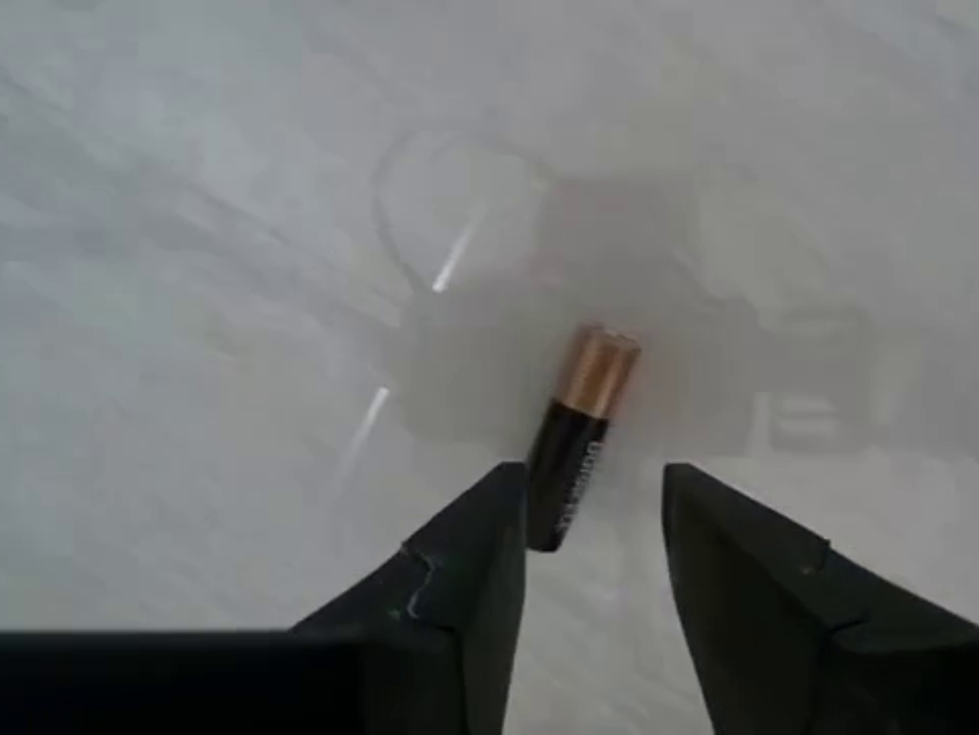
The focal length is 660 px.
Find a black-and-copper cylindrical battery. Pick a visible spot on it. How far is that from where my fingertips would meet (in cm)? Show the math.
Where the fingertips would meet: pixel (600, 483), depth ≈ 10.9 cm
Black-and-copper cylindrical battery: pixel (604, 350), depth ≈ 13.8 cm
Ahead = object depth − fingertip depth = 13.8 − 10.9 = 2.9 cm
Right of the fingertips ≈ 0.4 cm
Down from the fingertips ≈ -2.3 cm
Straight-line distance = √(ahead² + right² + down²) = √(2.9² + 0.4² + (-2.3)²) = 3.7 cm
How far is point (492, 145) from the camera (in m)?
0.143
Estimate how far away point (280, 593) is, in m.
0.175
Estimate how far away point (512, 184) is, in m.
0.144
